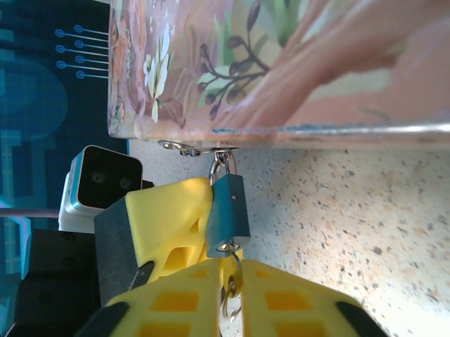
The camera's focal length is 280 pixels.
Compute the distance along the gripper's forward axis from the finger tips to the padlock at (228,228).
0.3 in
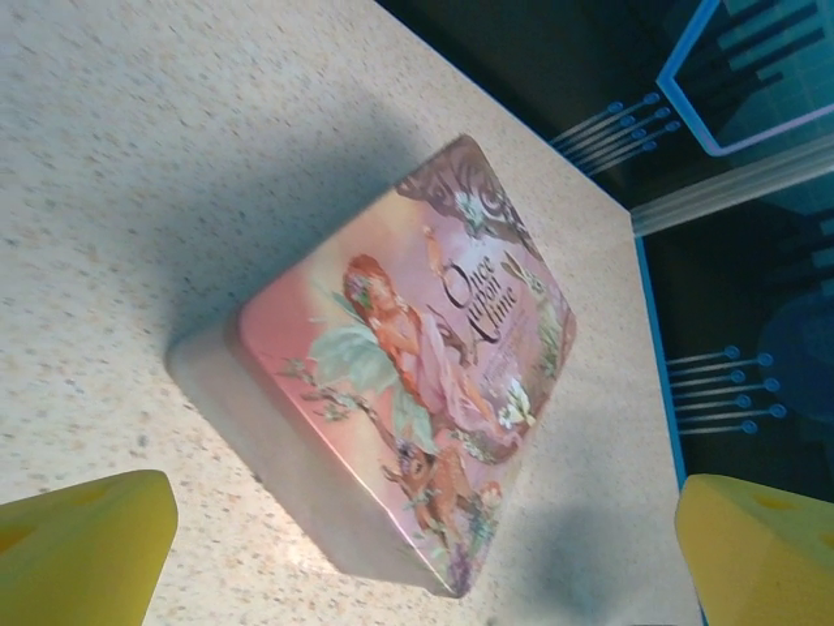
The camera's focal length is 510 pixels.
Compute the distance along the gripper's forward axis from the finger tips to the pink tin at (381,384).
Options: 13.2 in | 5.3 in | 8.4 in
5.3 in
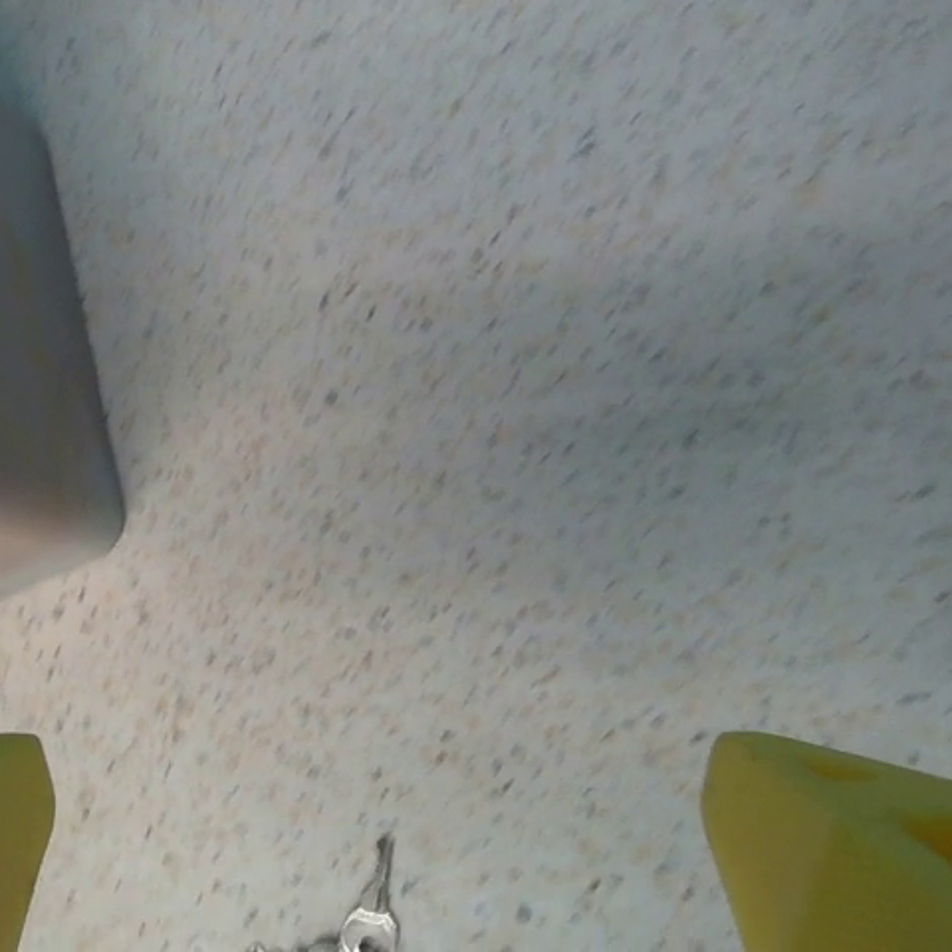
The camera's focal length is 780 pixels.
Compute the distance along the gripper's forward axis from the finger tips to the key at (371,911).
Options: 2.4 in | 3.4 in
2.4 in
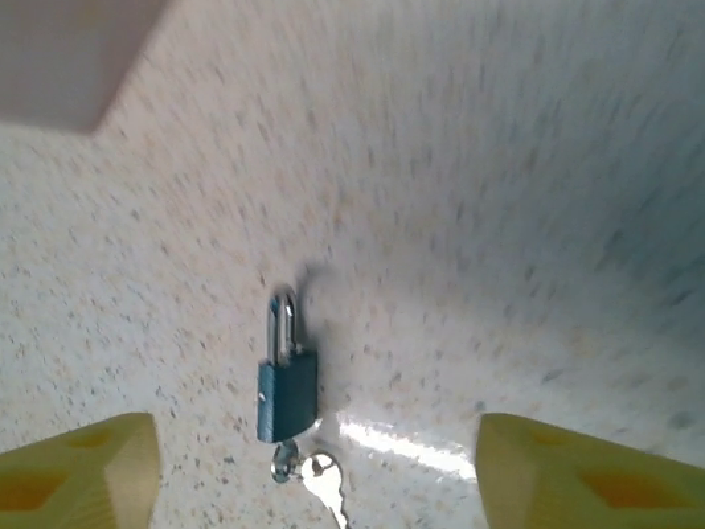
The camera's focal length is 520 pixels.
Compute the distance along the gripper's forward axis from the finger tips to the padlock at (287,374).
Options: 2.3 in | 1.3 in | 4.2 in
2.3 in
